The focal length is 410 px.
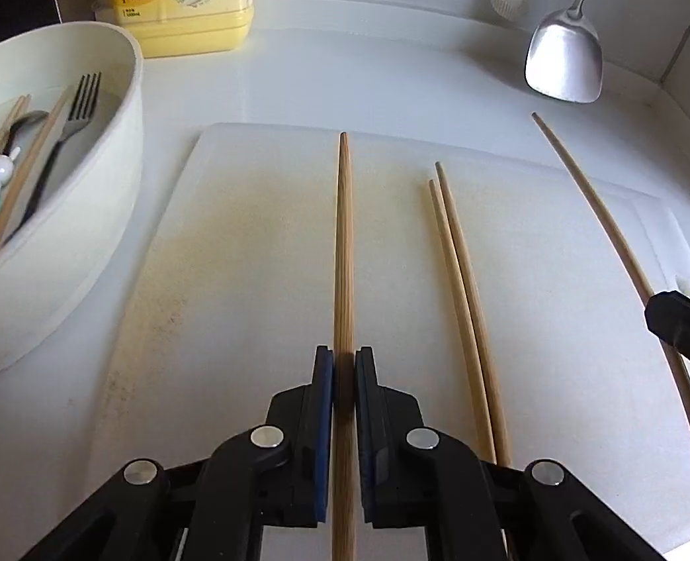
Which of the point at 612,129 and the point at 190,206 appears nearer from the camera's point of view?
the point at 190,206

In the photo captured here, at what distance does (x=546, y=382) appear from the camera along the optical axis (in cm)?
17.7

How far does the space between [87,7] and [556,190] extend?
1.628 ft

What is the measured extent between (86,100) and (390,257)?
0.243 m

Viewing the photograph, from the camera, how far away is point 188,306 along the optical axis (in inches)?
7.12

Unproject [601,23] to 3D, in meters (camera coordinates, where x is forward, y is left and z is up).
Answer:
(0.339, -0.309, 0.300)

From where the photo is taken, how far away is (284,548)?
0.429 ft

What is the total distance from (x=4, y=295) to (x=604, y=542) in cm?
19.4

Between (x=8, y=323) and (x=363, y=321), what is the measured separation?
16.2 centimetres

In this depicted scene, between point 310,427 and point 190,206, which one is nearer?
point 310,427

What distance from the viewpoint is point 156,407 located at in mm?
155

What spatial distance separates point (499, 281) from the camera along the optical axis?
20.6 centimetres

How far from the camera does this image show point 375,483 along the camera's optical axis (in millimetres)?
71

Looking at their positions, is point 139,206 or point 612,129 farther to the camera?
point 612,129

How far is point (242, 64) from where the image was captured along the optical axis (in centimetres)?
31.7

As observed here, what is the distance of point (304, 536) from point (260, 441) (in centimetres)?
8.8

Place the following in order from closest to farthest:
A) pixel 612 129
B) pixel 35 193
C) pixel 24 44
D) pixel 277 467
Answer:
pixel 277 467 → pixel 35 193 → pixel 24 44 → pixel 612 129

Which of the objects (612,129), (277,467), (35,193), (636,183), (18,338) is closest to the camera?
(277,467)

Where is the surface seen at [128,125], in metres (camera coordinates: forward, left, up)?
(0.164, 0.103, 0.072)

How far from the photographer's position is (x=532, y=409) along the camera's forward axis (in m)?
0.169

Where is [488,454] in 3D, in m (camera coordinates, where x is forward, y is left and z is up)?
(0.154, -0.061, -0.074)

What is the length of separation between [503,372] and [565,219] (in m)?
0.126

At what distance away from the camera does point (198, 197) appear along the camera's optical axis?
0.711 feet
